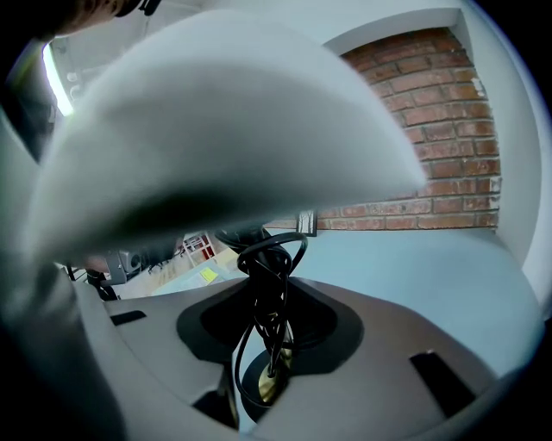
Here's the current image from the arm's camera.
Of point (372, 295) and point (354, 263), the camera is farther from point (354, 263).
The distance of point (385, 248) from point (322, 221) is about 31 centimetres.
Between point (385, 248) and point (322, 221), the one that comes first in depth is point (385, 248).
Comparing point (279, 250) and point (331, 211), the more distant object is point (331, 211).
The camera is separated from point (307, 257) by 47 centimetres.
